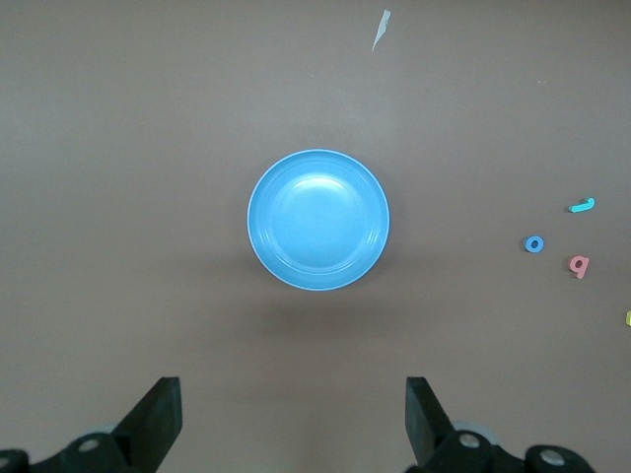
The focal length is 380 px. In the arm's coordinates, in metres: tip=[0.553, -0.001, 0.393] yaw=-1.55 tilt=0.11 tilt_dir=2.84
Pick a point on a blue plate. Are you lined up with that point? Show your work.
Blue plate: pixel (318, 217)
Going straight down, the gripper lands at: (321, 232)
Gap right in the picture ~ -0.003 m
Gap up in the picture ~ 0.021 m
Picture right, in the arm's axes = (cos(yaw), sin(yaw)) = (cos(-1.55), sin(-1.55)) = (0.021, -1.000)
Picture up, in the arm's axes = (-sin(yaw), cos(yaw)) = (1.000, 0.021)
Move = gap right * picture right + gap up * picture up = -0.003 * (0.021, -1.000) + 0.021 * (1.000, 0.021) = (0.021, 0.003) m
Target = tip + move = (0.553, -0.001) + (0.021, 0.003) = (0.574, 0.002) m
Distance to move = sqrt(0.021**2 + 0.003**2) = 0.021 m
Lined up (within 0.02 m)? 0.021 >= 0.02, so no
